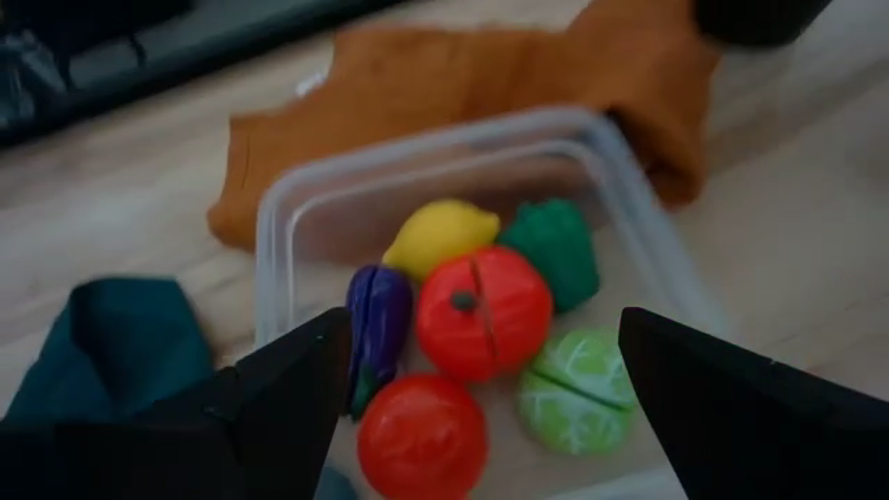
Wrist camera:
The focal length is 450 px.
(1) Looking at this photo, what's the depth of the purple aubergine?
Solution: 21.4 centimetres
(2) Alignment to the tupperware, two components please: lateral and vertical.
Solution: 4.1 centimetres to the right, 2.6 centimetres up
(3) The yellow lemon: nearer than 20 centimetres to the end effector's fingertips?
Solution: Yes
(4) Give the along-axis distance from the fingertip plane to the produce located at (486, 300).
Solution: 6.8 centimetres
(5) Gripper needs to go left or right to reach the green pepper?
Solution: Right
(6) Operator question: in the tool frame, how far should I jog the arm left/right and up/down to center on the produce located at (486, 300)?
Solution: 0.5 centimetres to the right, 2.4 centimetres down
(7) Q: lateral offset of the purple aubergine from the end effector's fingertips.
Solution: 4.2 centimetres to the left
